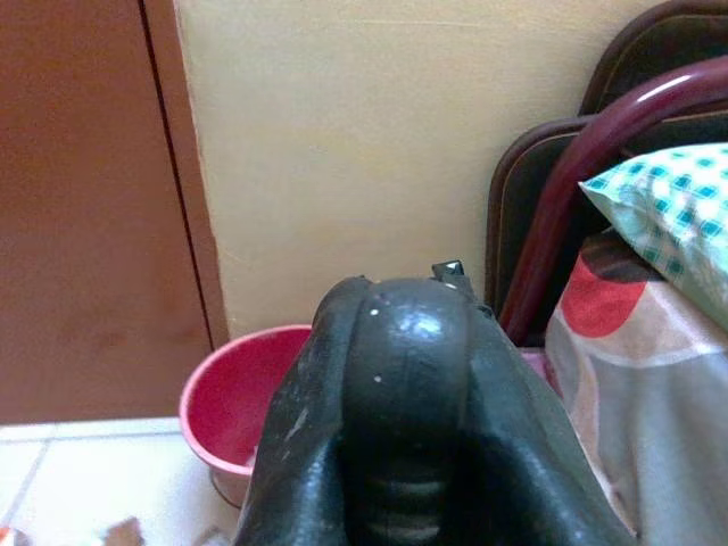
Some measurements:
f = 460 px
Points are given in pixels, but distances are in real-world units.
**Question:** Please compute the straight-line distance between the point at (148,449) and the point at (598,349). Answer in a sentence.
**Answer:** The distance separating the point at (148,449) and the point at (598,349) is roughly 85.3 cm.

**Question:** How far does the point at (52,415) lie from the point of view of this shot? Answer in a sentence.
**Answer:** Measured from the camera, the point at (52,415) is 91.8 cm away.

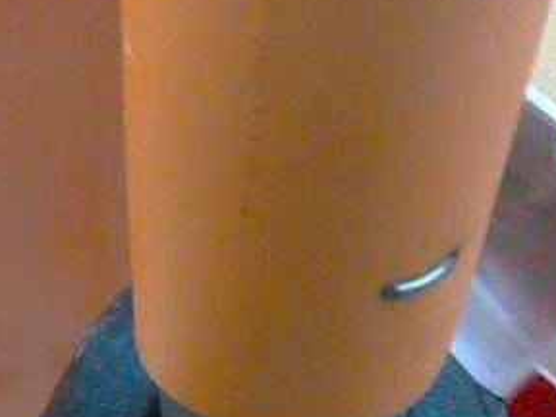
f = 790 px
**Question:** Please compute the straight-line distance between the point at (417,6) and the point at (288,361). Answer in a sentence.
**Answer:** The distance separating the point at (417,6) and the point at (288,361) is roughly 2.5 cm.

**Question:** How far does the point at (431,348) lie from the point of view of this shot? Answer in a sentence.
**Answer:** Measured from the camera, the point at (431,348) is 6.0 cm away.

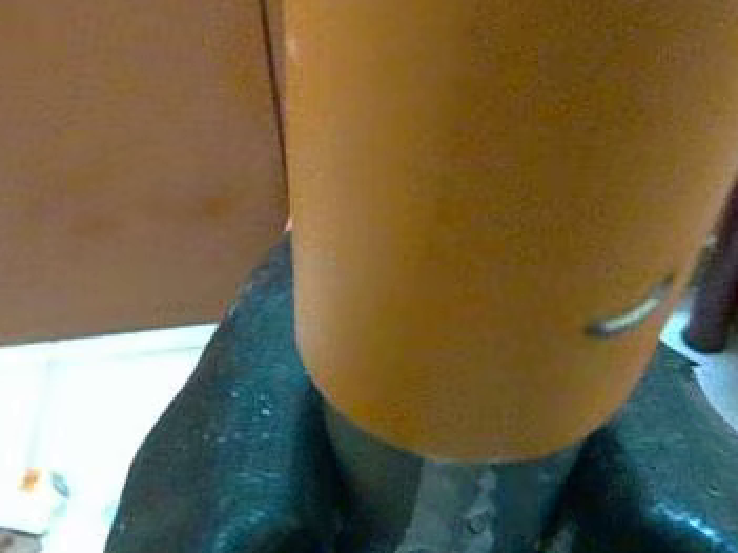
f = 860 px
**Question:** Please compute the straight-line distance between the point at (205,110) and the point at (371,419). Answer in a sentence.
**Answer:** The distance separating the point at (205,110) and the point at (371,419) is roughly 89.5 cm.

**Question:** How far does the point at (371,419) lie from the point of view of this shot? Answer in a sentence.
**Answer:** Measured from the camera, the point at (371,419) is 6.2 cm away.

